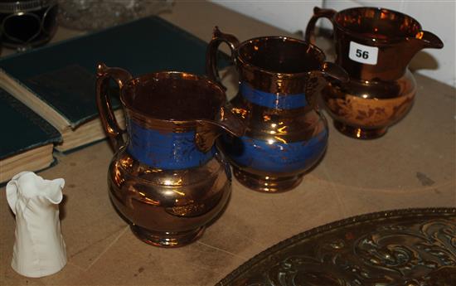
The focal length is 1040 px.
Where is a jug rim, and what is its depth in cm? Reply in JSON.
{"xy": [167, 121], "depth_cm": 94.0}
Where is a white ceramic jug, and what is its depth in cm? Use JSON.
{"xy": [36, 225], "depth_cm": 96.7}
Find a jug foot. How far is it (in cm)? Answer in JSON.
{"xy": [167, 236], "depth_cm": 103.6}
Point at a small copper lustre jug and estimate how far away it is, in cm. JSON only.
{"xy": [274, 108], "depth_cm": 105.5}
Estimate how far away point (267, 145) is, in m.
1.06
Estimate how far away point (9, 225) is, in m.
1.05
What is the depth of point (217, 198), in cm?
100.4
